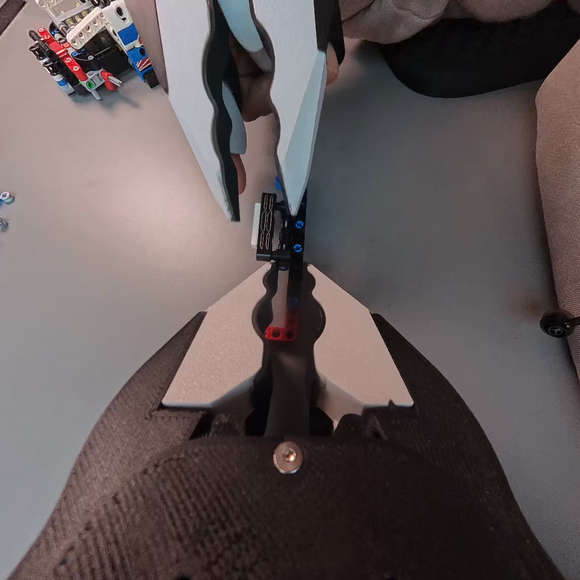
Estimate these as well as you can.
Prompt: So is the spot at (248, 272) further from the camera than 100 mm, would you say? Answer yes or no.
Response: yes

Prompt: distance from camera to the spot at (210, 43), in mm? Use a full sentence.
Response: In camera coordinates, the spot at (210, 43) has a depth of 107 mm.

Prompt: Guess how far the spot at (355, 418) is from the lens. Measure in mm. Use a full sentence.
Response: The distance between the lens and the spot at (355, 418) is 60 mm.

Prompt: camera to the spot at (142, 139) distance pls
Measure in mm. Use a full sentence.
Response: Seen from the camera, the spot at (142, 139) lies at a depth of 214 mm.

Prompt: Can you measure the spot at (210, 43) to the spot at (572, 193), in mm? Use a full sentence.
Response: Measured in 3D, the distance from the spot at (210, 43) to the spot at (572, 193) is 203 mm.

Prompt: Report the depth value at the spot at (520, 495). Measure in mm. Use a full sentence.
Response: The spot at (520, 495) has a depth from the camera of 117 mm.

Prompt: what depth is the spot at (151, 164) at
Measure in mm. Use a full sentence.
Response: In this image, the depth of the spot at (151, 164) is roughly 204 mm.

Prompt: Compute the depth of the spot at (572, 193) in camera coordinates. Measure in mm. Use a full sentence.
Response: The spot at (572, 193) appears at a camera distance of 137 mm.

